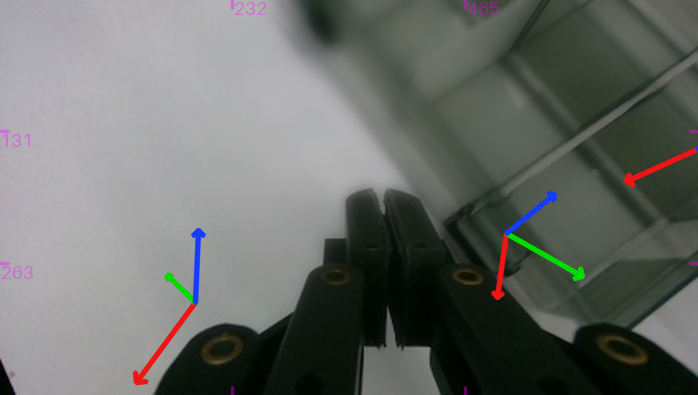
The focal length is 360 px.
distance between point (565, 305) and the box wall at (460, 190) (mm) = 49
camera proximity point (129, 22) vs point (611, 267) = point (611, 267)
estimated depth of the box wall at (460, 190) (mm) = 130
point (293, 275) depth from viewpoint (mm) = 144
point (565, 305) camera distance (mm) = 106
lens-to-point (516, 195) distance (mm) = 146
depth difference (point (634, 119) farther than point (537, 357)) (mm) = 85
